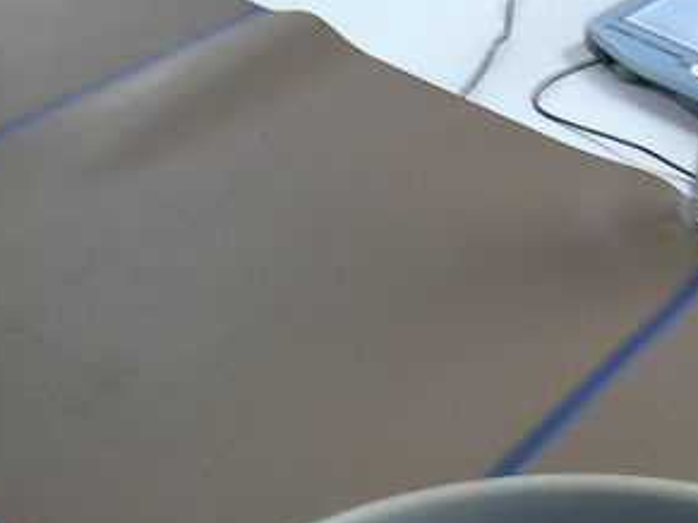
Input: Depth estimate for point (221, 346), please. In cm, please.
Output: 55.7 cm
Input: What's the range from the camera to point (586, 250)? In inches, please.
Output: 23.9 in
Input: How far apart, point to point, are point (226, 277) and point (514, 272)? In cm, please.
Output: 15.3 cm
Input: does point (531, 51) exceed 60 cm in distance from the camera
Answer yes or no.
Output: yes
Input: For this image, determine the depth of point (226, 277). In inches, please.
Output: 23.6 in
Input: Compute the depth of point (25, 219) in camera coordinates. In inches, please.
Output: 25.3 in
